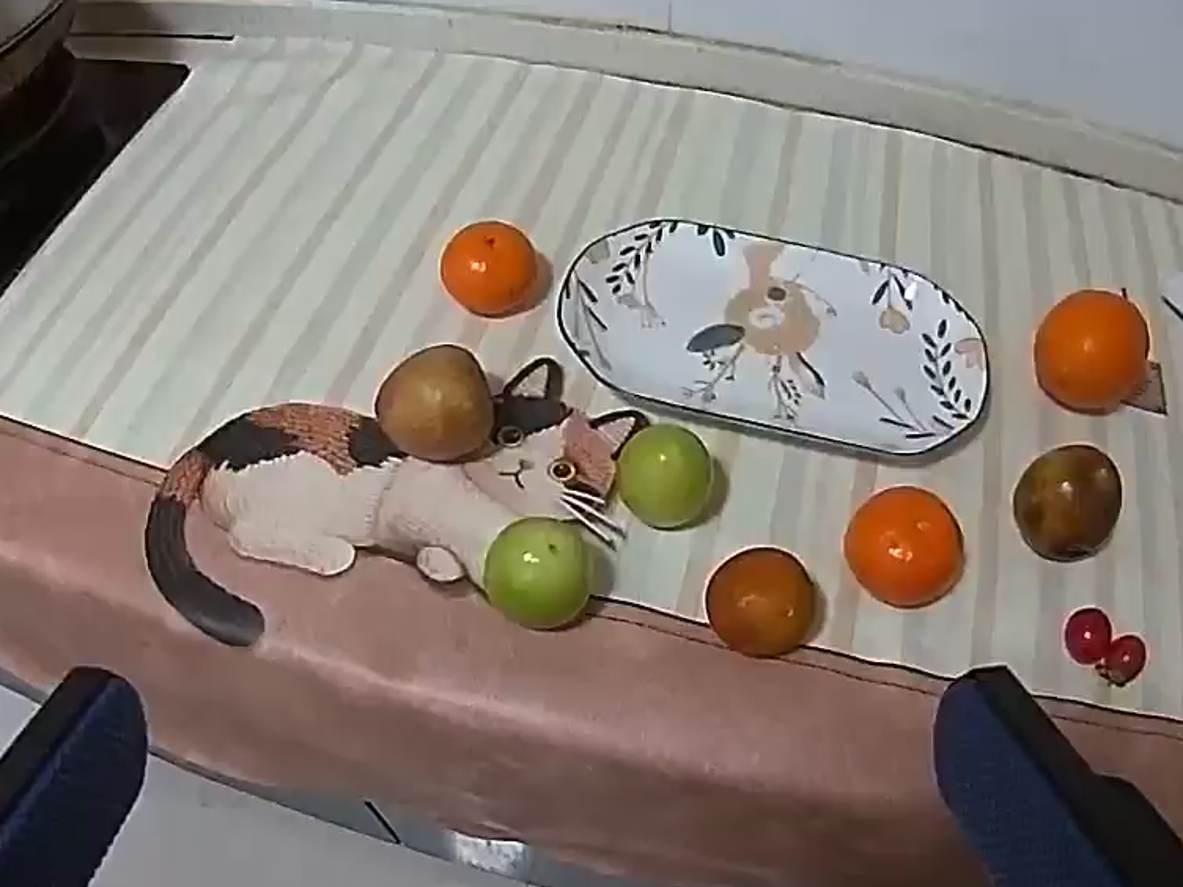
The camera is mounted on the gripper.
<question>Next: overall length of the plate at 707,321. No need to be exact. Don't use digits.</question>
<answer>Twenty-nine centimetres</answer>
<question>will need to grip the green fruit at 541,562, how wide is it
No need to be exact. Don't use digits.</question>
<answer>Five centimetres</answer>
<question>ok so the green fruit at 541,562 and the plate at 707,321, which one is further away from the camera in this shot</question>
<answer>The plate</answer>
